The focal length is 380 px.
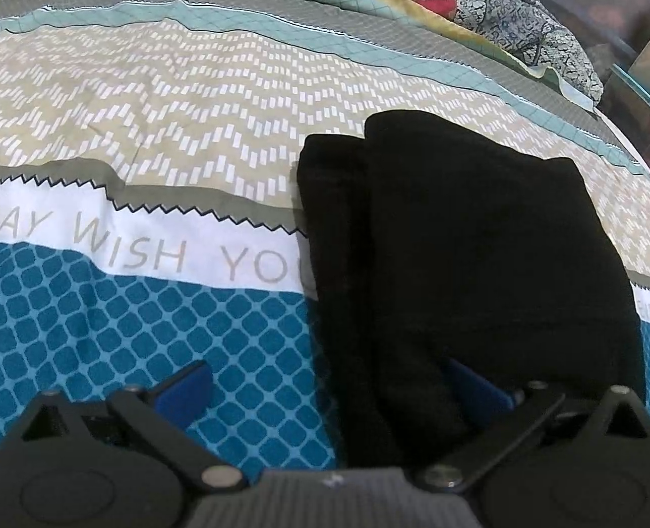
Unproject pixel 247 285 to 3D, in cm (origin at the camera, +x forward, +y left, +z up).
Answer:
(17.6, 3.7, -1.0)

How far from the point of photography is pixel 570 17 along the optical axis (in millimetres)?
861

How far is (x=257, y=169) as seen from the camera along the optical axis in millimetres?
230

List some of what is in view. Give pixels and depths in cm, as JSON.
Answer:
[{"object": "patterned bedspread", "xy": [122, 142], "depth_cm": 20.1}]

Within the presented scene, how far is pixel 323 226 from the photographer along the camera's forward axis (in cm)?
19.0

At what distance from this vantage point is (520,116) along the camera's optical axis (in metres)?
0.446

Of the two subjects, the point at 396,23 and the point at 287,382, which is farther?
the point at 396,23

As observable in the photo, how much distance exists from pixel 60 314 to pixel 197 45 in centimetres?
31.2

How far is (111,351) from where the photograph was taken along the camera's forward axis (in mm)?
136

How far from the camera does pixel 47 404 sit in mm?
74

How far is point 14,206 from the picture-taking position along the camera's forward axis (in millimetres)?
149

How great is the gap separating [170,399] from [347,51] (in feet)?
1.469

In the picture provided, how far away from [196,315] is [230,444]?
0.193 feet

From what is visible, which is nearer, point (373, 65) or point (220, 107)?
point (220, 107)

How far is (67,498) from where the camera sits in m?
0.044

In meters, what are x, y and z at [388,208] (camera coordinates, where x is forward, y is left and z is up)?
(0.151, -0.026, 0.023)

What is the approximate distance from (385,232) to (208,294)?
0.278 feet

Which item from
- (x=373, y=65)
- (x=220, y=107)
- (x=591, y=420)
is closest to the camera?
(x=591, y=420)
